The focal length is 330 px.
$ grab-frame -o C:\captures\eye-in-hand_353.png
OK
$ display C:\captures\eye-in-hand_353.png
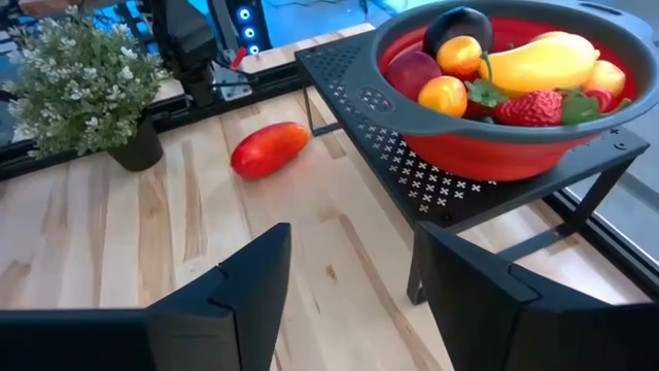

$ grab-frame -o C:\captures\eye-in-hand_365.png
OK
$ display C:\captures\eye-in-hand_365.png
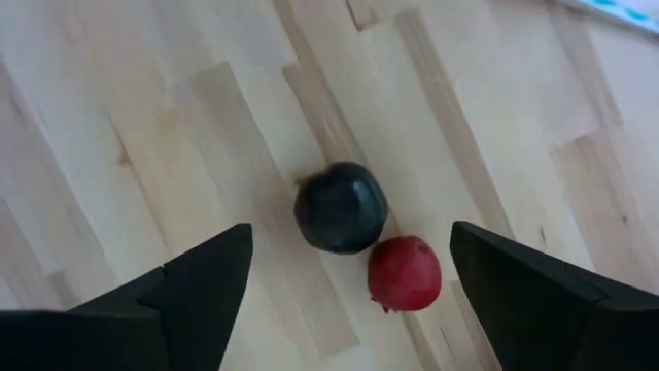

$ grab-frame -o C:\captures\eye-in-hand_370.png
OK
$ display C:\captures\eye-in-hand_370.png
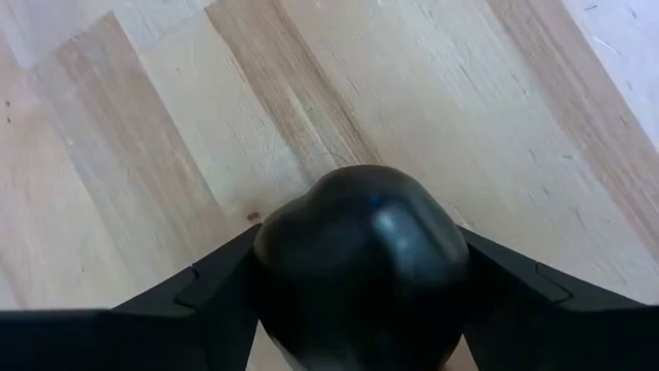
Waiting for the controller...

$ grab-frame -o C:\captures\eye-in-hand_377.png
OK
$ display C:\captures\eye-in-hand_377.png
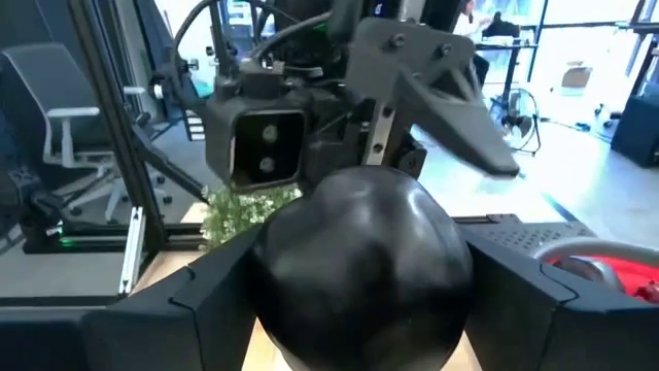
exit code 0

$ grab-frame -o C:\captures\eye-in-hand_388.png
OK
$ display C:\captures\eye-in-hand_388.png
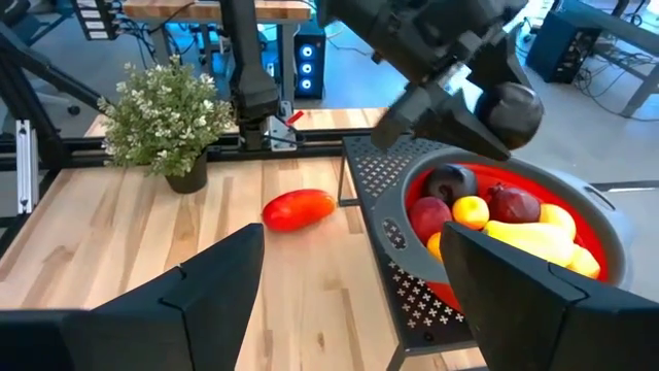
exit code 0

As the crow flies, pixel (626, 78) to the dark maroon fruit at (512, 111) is 364.8 centimeters.
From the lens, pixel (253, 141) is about 65.6 centimeters away.
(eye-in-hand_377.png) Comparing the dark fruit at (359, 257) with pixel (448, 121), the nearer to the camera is the dark fruit at (359, 257).
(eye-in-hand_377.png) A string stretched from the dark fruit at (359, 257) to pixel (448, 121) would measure 6.5 centimeters.
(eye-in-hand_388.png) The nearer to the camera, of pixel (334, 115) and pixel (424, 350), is pixel (424, 350).
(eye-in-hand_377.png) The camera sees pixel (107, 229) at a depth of 71.5 centimeters.
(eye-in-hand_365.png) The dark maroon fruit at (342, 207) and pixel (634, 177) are 21.2 centimeters apart.
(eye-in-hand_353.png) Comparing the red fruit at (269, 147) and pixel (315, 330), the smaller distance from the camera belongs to pixel (315, 330).
